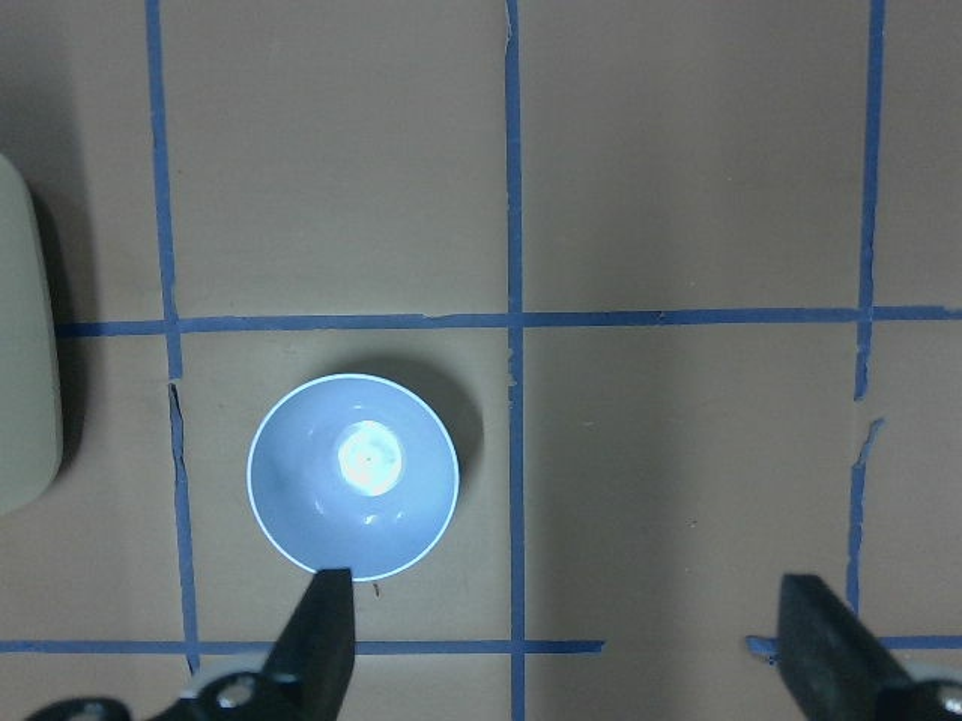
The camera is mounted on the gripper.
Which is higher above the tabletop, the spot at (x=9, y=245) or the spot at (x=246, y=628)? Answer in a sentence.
It's the spot at (x=9, y=245).

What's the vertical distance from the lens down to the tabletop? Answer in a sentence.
The camera is at 484 millimeters.

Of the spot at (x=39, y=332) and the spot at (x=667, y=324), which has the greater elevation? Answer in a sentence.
The spot at (x=39, y=332) is higher.

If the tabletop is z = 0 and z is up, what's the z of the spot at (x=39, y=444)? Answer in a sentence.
Its height is 38 millimeters.

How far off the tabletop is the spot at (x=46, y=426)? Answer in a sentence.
It's 32 millimeters up.

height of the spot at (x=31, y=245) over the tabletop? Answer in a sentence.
Its height is 27 millimeters.

